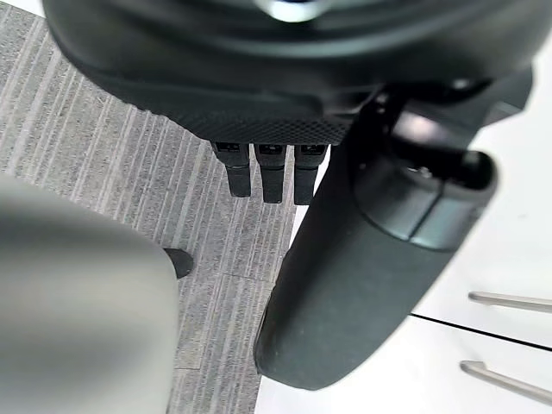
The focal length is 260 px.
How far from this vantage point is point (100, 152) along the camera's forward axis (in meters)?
0.557

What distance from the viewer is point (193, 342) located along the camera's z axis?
0.585m

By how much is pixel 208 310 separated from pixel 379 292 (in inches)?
24.37

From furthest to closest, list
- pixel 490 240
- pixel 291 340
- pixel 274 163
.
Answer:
pixel 490 240, pixel 274 163, pixel 291 340

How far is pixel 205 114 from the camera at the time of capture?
2.43 inches

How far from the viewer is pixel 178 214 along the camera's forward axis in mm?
603

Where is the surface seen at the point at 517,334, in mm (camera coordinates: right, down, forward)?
(195, 97, 217)

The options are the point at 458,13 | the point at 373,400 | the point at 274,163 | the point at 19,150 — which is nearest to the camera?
the point at 458,13

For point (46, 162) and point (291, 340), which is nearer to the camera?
point (291, 340)

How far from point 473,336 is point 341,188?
286mm

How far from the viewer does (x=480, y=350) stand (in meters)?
0.239

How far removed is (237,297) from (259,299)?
0.058 meters

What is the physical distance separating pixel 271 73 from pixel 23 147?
0.710 m

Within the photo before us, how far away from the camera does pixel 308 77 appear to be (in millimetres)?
44

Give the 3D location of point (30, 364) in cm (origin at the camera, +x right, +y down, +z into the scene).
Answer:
(-10.7, 6.0, 10.4)

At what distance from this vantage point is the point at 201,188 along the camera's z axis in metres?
0.630

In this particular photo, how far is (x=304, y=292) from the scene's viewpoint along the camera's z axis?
6.1cm

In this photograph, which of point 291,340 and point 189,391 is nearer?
point 291,340

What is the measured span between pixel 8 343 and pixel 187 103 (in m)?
0.126

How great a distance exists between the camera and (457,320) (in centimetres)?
26.5

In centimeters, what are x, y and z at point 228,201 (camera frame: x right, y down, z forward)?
(-15.1, -4.7, 65.5)

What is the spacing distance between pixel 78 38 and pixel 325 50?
0.138 ft

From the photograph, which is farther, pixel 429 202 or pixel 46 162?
pixel 46 162
